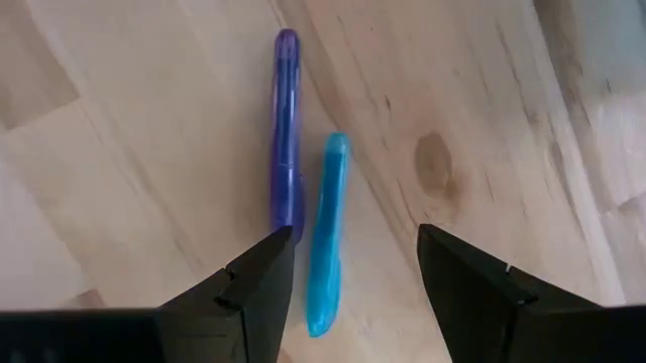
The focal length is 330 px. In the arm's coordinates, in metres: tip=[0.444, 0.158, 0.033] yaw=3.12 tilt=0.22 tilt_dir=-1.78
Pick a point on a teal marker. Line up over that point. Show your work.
Teal marker: at (325, 232)
Where the gripper would land: (349, 211)
Gap right in the image ≈ -0.011 m
Gap up in the image ≈ -0.007 m
Image right, in the arm's axes = (cos(yaw), sin(yaw)) = (cos(3.12), sin(3.12)) = (-1.000, 0.022)
Image up, in the arm's axes = (-sin(yaw), cos(yaw)) = (-0.022, -1.000)
Move = gap right × image right + gap up × image up = -0.011 × (-1.000, 0.022) + (-0.007) × (-0.022, -1.000) = (0.011, 0.007) m
Target = tip + move = (0.444, 0.158) + (0.011, 0.007) = (0.455, 0.165) m
Length of the move = √(0.011² + 0.007²) = 0.013 m
Already lined up (within 0.02 m)? 0.013 < 0.02, so yes
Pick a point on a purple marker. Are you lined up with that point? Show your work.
Purple marker: at (286, 151)
Where the gripper would land: (349, 211)
Gap right in the image ≈ -0.027 m
Gap up in the image ≈ 0.026 m
Image right, in the arm's axes = (cos(yaw), sin(yaw)) = (cos(3.12), sin(3.12)) = (-1.000, 0.022)
Image up, in the arm's axes = (-sin(yaw), cos(yaw)) = (-0.022, -1.000)
Move = gap right × image right + gap up × image up = -0.027 × (-1.000, 0.022) + 0.026 × (-0.022, -1.000) = (0.026, -0.027) m
Target = tip + move = (0.444, 0.158) + (0.026, -0.027) = (0.470, 0.131) m
Length of the move = √(0.026² + (-0.027)²) = 0.037 m
Lined up (within 0.02 m)? 0.037 ≥ 0.02, so no
